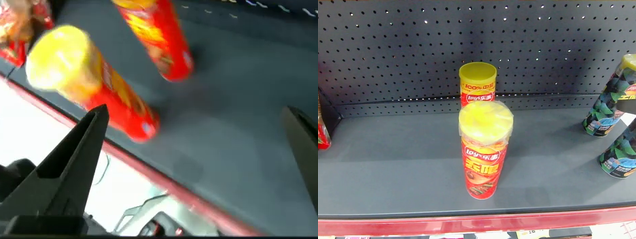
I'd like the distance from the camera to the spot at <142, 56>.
47.6 cm.

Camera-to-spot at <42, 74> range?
22.4 cm.

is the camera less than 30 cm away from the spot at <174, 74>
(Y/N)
N.

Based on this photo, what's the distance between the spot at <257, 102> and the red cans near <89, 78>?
25.9 cm.

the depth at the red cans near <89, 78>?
22.9 cm.

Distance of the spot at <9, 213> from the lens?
6.9 cm.

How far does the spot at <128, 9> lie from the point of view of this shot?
27.5 cm.

